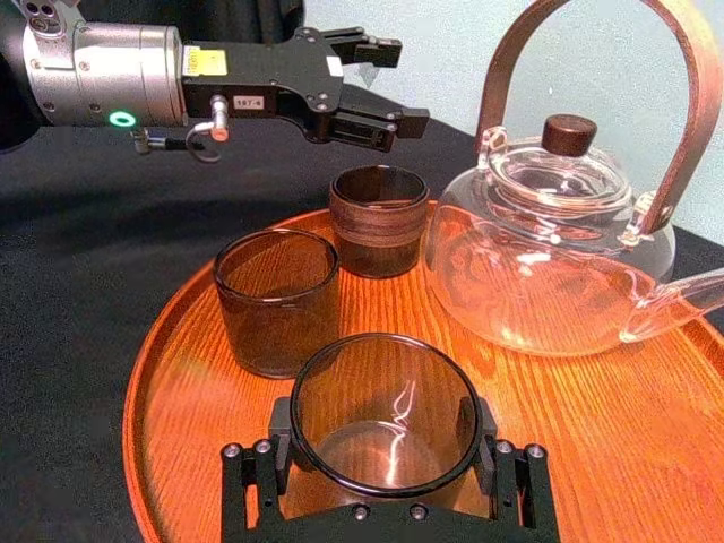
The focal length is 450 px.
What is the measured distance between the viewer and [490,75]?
27.3 cm

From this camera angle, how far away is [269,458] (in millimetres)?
149

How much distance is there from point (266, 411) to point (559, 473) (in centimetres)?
14.8

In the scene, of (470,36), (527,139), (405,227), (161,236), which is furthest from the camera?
(470,36)

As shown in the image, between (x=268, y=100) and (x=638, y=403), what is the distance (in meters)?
0.28

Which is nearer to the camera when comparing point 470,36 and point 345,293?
point 345,293

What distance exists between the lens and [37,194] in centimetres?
43.6

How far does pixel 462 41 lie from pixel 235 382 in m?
0.51

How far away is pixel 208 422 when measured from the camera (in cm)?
22.8

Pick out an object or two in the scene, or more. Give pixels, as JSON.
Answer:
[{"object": "banded glass", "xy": [378, 220]}]

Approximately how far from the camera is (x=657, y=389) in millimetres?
248

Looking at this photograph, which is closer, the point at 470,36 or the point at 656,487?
the point at 656,487

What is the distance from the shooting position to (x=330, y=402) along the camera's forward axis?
18.8cm

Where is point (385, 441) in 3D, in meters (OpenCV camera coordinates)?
(0.009, 0.071, 0.193)

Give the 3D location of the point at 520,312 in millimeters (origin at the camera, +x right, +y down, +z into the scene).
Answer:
(88, 19, 249)

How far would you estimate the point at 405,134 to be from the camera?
29.5 centimetres

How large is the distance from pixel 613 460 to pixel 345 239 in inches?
8.13

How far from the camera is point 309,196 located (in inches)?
17.22
